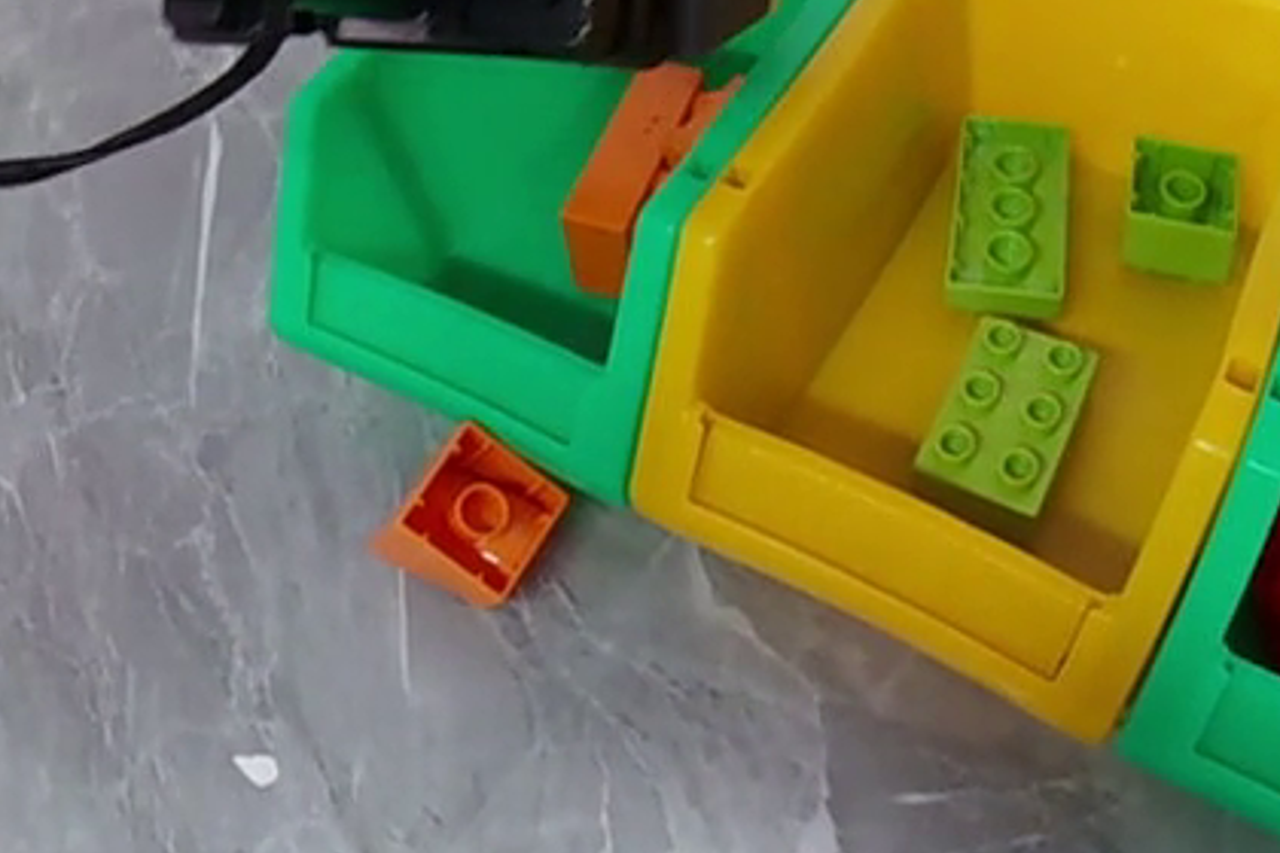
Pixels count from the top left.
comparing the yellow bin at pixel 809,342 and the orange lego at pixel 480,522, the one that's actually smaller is the orange lego.
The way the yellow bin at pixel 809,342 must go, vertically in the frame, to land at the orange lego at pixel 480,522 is down.
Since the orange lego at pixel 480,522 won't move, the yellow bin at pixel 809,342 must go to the left in the image to meet it.
